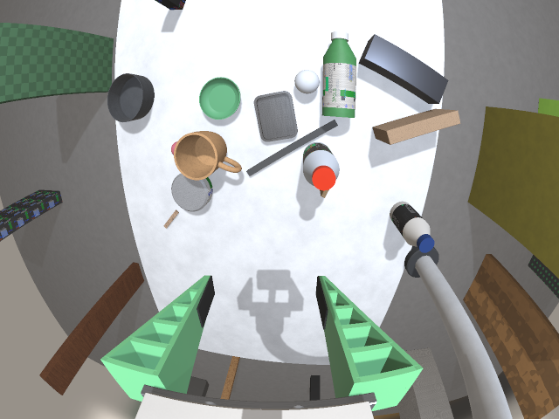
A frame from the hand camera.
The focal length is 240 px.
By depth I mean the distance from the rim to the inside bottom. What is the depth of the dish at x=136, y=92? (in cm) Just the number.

4.1

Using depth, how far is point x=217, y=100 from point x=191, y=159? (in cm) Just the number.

12.4

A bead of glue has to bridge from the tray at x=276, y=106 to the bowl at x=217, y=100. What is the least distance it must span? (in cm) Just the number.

2.4

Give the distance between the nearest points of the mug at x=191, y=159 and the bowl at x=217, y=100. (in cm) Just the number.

2.4

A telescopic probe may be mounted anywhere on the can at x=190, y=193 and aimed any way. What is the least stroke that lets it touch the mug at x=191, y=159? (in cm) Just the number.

0.8

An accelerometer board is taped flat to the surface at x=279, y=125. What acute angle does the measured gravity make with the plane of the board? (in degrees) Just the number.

90

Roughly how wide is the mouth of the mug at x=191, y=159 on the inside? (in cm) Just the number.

7.6

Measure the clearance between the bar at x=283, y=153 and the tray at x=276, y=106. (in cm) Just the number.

0.9

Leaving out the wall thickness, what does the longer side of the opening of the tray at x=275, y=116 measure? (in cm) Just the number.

7.8

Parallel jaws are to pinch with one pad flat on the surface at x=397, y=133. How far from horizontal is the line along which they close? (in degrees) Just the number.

89

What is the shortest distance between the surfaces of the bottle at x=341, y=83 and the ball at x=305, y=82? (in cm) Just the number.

0.6

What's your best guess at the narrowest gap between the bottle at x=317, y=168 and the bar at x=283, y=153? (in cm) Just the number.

0.6

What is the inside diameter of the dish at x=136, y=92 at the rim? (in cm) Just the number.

10.1

